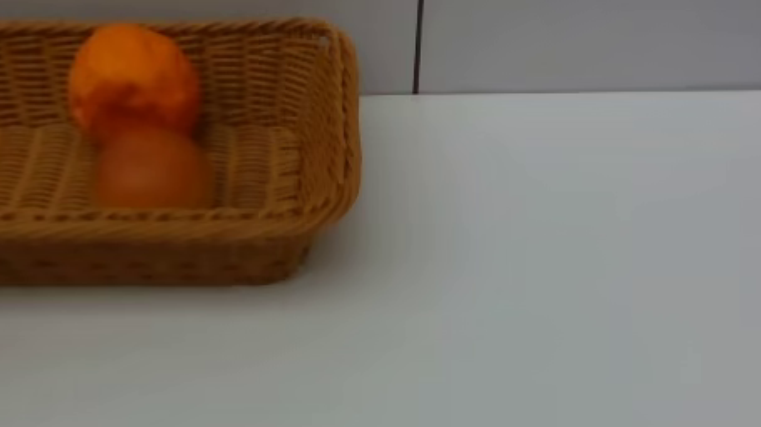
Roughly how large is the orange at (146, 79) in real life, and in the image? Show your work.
True size ≈ 7.2 cm
Edge pixels: (69, 86), (195, 75)
Apparent size = √((195 − 69)² + (86 − 75)²) = 126 px
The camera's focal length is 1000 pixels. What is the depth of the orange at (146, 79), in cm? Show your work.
Depth = focal length × true size ÷ apparent size = 1000 × 7.2 ÷ 126 = 57.1 cm
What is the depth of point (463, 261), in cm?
56.5
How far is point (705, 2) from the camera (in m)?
0.633
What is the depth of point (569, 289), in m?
0.547
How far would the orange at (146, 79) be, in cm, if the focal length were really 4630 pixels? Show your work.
Depth = focal length × true size ÷ apparent size = 4630 × 7.2 ÷ 126 = 264.6 cm
